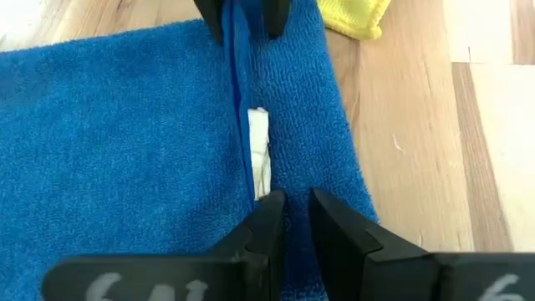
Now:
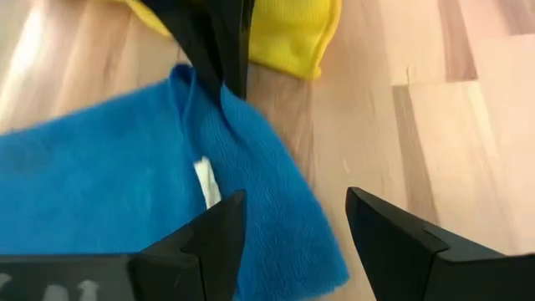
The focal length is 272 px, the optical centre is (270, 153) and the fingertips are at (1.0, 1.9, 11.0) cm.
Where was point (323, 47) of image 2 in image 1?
[381, 6]
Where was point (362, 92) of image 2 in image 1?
[418, 64]
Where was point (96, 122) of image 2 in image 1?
[106, 54]
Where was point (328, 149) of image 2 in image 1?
[377, 122]
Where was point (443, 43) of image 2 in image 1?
[511, 23]
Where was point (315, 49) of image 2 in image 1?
[374, 8]
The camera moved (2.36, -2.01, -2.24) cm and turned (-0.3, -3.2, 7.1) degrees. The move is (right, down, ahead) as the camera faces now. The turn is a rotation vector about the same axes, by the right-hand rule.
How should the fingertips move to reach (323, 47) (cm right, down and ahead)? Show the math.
Same point in image 1: (381, 6)
Lens distortion: small
Without the rotation = (381, 6) rotated by (0.3, 3.2, -7.1) degrees = (380, -13)
Parallax in y = -13 - 47 = -60 px
Pixels from centre = -13 - 153 = -166 px
Depth = (focal length * move down - pixels from centre * move ahead) / parallax = (272 * (-2.01) - (-166) * (-2.24)) / (-60) = (-546.72 - 371.84) / (-60) = -918.56 / (-60) = 15.3 cm
Right of the camera = (x - centre x) * depth / focal length = (323 - 270) * 15.3 / 272 = 3.0 cm
Down from the camera = (y - centre y) * depth / focal length = (47 - 153) * 15.3 / 272 = -6.0 cm
From the fingertips = (right, down, depth) - fingertips = (3.0, -6.0, 15.3) - (1.0, 1.9, 11.0) = (2.0, -7.9, 4.3) cm
Between the fingers? no
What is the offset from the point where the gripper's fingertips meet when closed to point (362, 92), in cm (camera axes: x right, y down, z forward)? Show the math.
Same point in image 1: (418, 64)
Lens distortion: small
Without the rotation = (418, 64) rotated by (0.3, 3.2, -7.1) degrees = (426, 40)
Parallax in x = 426 - 362 = 64 px
Pixels from centre = 426 - 270 = 156 px
Depth = (focal length * move right - pixels from centre * move ahead) / parallax = (272 * 2.36 - 156 * (-2.24)) / 64 = (641.92 - (-349.44)) / 64 = 991.36 / 64 = 15.5 cm
Right of the camera = (x - centre x) * depth / focal length = (362 - 270) * 15.5 / 272 = 5.2 cm
Down from the camera = (y - centre y) * depth / focal length = (92 - 153) * 15.5 / 272 = -3.5 cm
From the fingertips = (right, down, depth) - fingertips = (5.2, -3.5, 15.5) - (1.0, 1.9, 11.0) = (4.2, -5.4, 4.5) cm
Between the fingers? no
